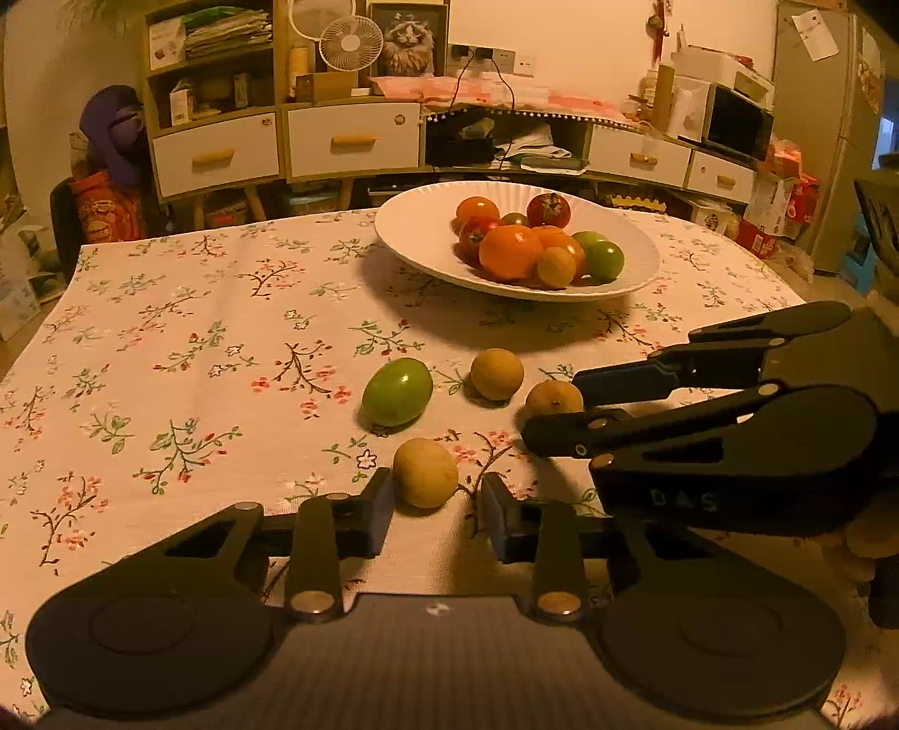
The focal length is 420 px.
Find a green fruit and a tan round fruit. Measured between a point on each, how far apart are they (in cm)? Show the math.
Green fruit: at (397, 391), depth ≈ 18.5 cm
Tan round fruit: at (425, 473), depth ≈ 15.4 cm
Offset across the image ≈ 3.3 cm
Depth offset = 18.5 - 15.4 = 3.1 cm
Distance = sqrt(offset across the image^2 + depth offset^2) = sqrt(3.3^2 + 3.1^2) = 4.5 cm
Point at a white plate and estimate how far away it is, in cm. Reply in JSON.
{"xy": [416, 224], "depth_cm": 30.8}
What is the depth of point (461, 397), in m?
0.212
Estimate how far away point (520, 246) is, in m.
0.256
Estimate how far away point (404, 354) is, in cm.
23.4
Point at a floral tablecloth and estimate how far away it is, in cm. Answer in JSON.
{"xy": [168, 336], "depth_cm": 23.5}
